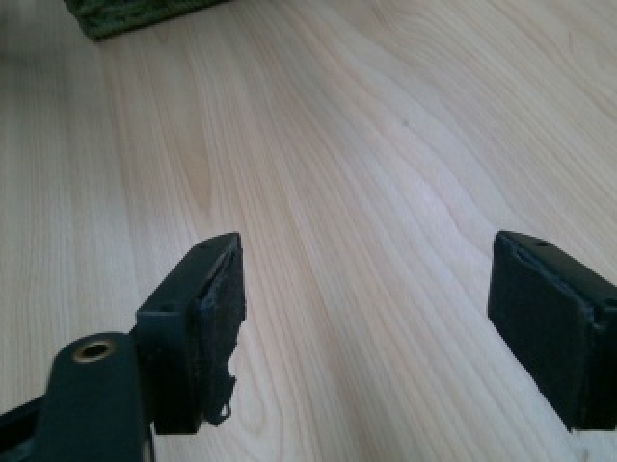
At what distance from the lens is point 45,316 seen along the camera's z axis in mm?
192

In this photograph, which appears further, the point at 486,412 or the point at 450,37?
the point at 450,37

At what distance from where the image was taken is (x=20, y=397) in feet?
0.577

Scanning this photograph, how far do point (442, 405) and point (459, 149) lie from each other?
0.125 metres

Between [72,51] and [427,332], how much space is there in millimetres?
287

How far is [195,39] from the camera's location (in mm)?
280

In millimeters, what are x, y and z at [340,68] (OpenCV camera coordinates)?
(19, -98, 250)

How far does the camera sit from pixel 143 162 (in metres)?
0.231

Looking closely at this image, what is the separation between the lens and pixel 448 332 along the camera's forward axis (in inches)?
6.58

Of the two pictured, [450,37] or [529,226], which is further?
[450,37]

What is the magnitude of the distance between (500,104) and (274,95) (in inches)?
4.98

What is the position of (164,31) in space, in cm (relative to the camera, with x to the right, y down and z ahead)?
(-9.7, -13.5, 28.7)

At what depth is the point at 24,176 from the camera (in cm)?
23.5

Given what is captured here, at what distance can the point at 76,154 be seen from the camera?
0.783 ft

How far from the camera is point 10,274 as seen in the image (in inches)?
8.09

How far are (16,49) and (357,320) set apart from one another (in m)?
0.298

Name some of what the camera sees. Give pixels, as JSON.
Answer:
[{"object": "basket", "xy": [130, 14]}]

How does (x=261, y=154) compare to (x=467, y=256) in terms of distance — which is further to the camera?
(x=261, y=154)
